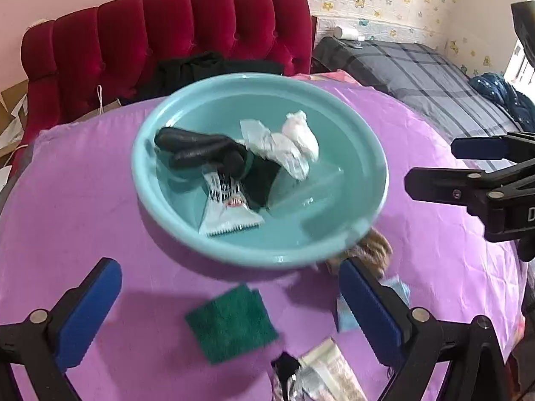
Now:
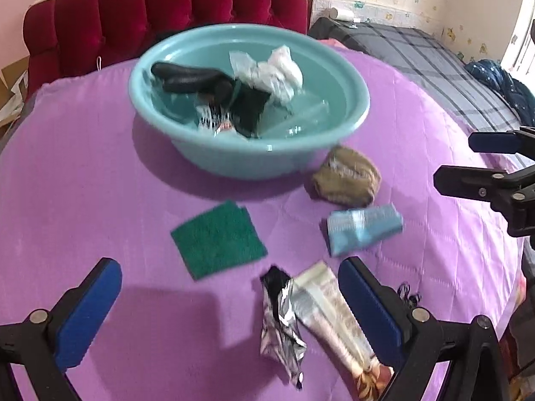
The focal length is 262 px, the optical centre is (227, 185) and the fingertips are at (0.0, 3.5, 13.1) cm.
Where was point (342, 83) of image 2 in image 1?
[360, 152]
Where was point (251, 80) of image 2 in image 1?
[263, 152]
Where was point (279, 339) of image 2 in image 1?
out of view
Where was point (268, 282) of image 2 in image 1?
[278, 367]
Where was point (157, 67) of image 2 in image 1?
[162, 137]
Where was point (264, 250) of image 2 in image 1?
[275, 333]
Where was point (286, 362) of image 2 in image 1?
out of view
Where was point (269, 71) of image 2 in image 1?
[284, 146]
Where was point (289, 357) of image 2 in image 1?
out of view
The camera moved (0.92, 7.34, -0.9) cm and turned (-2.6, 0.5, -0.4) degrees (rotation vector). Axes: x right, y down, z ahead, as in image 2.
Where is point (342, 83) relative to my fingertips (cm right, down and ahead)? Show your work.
In image 1: (360, 152)
Lens distortion: too large to triangulate
Estimated depth ≈ 28.7 cm
Right of the camera ≈ 14.4 cm
Down from the camera ≈ -12.7 cm
Offset = (right, down, depth) - fingertips = (14.4, -12.7, 28.7) - (0.0, 3.5, 13.1) = (14.4, -16.2, 15.6) cm
Between the fingers? no
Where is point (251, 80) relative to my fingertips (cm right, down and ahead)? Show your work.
In image 1: (263, 152)
Lens distortion: too large to triangulate
Estimated depth ≈ 28.0 cm
Right of the camera ≈ 2.7 cm
Down from the camera ≈ -11.9 cm
Offset = (right, down, depth) - fingertips = (2.7, -11.9, 28.0) - (0.0, 3.5, 13.1) = (2.7, -15.4, 14.9) cm
Between the fingers? no
